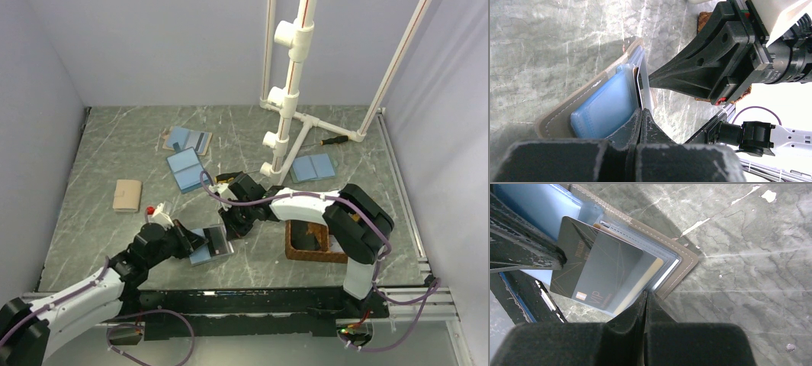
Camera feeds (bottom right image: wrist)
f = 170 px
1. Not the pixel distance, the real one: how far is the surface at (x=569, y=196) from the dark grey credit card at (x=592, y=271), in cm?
5.3 centimeters
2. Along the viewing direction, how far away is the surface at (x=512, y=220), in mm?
97 millimeters
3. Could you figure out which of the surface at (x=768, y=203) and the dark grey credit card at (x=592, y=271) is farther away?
The dark grey credit card at (x=592, y=271)
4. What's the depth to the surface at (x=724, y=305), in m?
0.134 meters
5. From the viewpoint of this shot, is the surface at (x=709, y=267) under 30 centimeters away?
Yes
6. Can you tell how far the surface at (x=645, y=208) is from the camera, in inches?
5.3 inches
